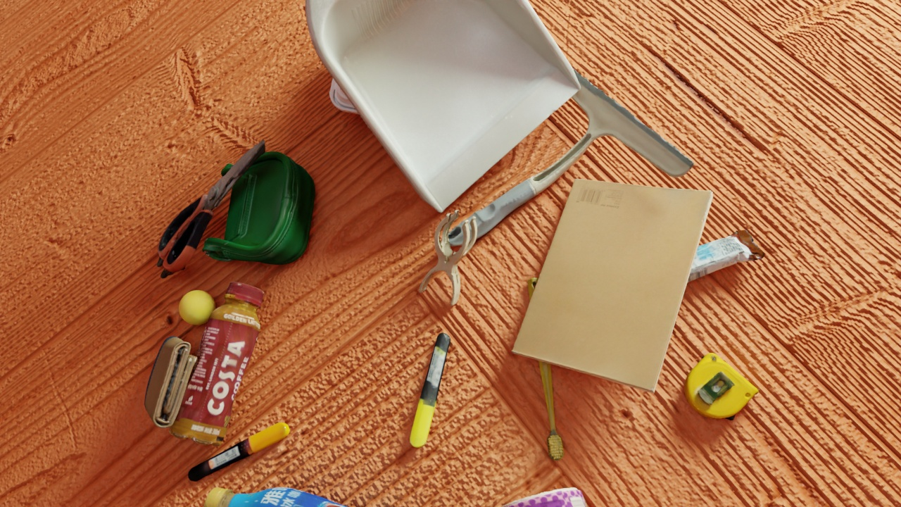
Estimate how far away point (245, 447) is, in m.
0.696
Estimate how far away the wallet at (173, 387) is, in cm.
69.2
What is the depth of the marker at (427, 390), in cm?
68.8
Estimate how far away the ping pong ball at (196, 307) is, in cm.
74.9
